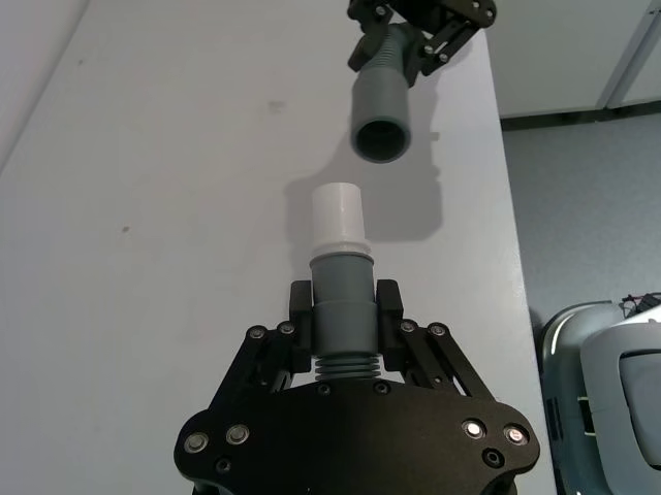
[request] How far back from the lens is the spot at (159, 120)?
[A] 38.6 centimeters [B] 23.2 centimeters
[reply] [A] 38.6 centimeters
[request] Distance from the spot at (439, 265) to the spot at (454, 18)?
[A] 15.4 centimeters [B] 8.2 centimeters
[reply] [A] 15.4 centimeters
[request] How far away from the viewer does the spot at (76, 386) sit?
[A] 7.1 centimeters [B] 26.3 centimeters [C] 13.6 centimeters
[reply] [B] 26.3 centimeters
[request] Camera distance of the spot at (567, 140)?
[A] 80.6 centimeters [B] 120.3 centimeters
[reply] [B] 120.3 centimeters
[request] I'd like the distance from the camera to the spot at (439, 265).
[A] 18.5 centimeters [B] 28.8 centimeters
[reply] [B] 28.8 centimeters
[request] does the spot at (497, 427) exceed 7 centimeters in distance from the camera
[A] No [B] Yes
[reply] [B] Yes
